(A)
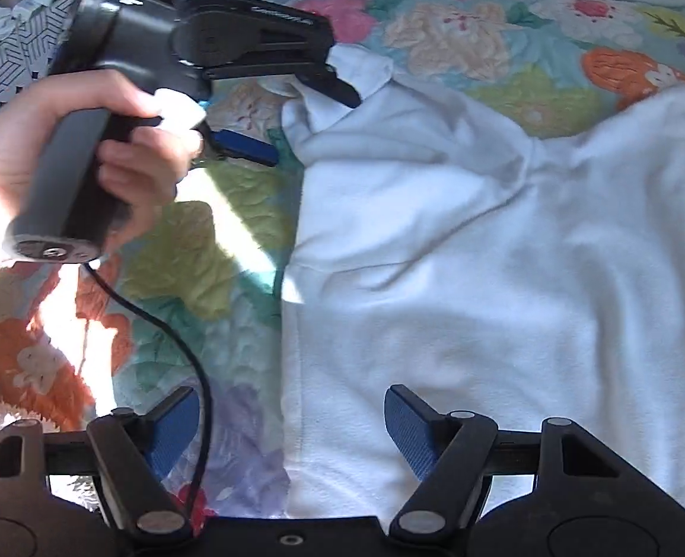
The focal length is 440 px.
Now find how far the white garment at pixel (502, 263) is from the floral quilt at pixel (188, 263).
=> approx 196 mm
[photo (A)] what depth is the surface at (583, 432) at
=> About 83 mm from the camera.
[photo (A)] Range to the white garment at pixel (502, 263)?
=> Somewhere near 223 mm.
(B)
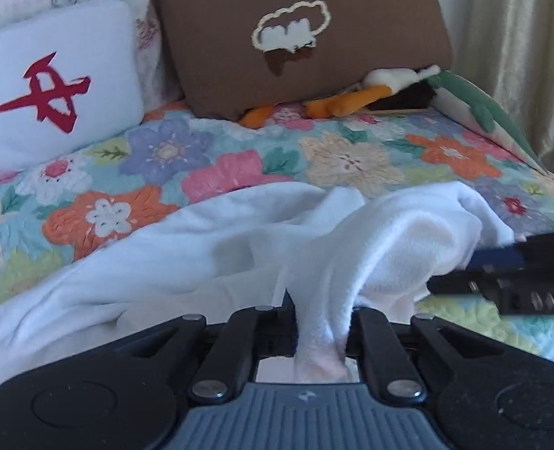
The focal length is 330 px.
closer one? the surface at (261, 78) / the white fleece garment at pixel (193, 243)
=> The white fleece garment at pixel (193, 243) is nearer the lens.
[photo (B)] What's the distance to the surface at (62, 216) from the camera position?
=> Its depth is about 325 mm.
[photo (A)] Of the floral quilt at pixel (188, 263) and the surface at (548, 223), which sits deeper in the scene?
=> Probably the floral quilt at pixel (188, 263).
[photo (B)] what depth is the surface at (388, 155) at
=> Depth: 529 mm.
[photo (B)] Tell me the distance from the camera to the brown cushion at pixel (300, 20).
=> It's about 503 mm away.
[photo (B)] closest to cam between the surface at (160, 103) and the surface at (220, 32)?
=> Closer: the surface at (220, 32)
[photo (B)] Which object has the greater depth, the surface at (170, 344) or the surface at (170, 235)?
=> The surface at (170, 235) is the farther one.
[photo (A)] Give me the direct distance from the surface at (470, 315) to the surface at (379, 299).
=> I'd say 47 mm.
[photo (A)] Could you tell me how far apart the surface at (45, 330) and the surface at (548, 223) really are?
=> They're about 348 mm apart.
